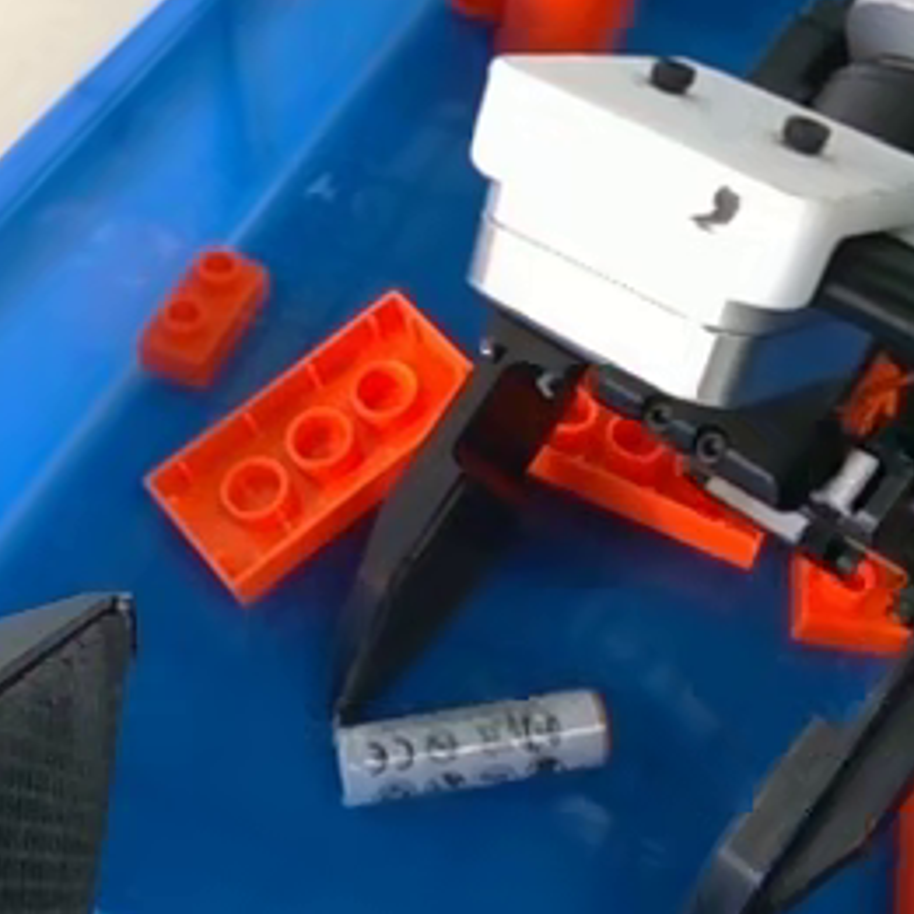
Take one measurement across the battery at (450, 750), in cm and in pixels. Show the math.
Real size ~ 4.4 cm
Endpoints: (342, 767), (606, 727)
Size in pixels = sqrt((606 - 342)**2 + (767 - 727)**2) = 267 px
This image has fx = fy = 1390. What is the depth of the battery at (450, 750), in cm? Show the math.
Distance = focal length * real size / size in pixels = 1390 * 4.4 / 267 = 22.9 cm
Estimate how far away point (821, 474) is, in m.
0.19
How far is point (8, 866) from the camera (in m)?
0.08
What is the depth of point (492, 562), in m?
0.24
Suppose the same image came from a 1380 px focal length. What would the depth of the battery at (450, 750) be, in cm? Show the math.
Distance = focal length * real size / size in pixels = 1380 * 4.4 / 267 = 22.7 cm
